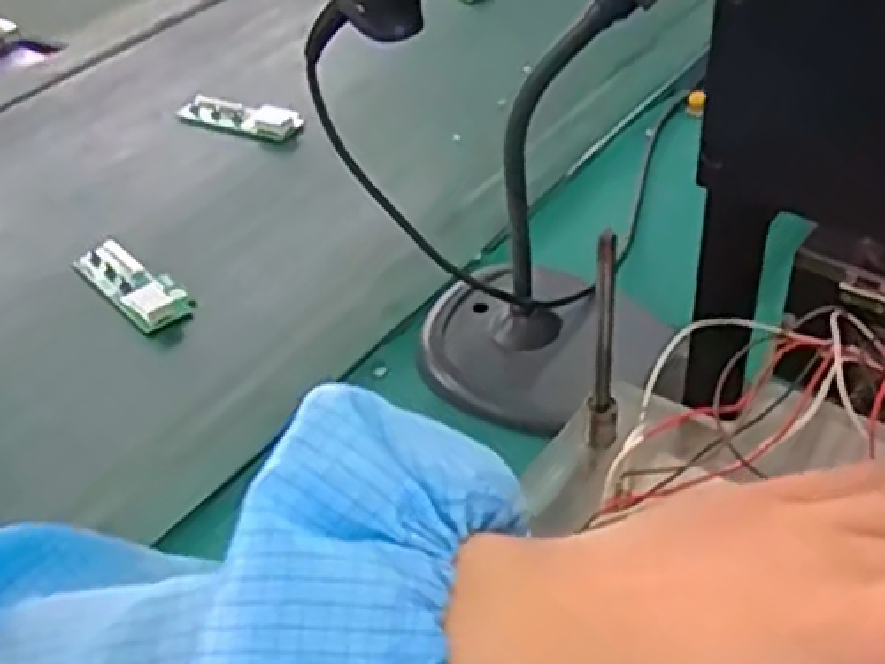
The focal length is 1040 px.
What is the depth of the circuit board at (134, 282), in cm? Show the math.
Edges: (93, 247), (179, 324)
True size ≈ 7.1 cm
Size in the image = sqrt((179 - 93)^2 + (324 - 247)^2) = 115 px
Distance from the camera = focal length * true size / size in the image = 1040 * 7.1 / 115 = 64.2 cm
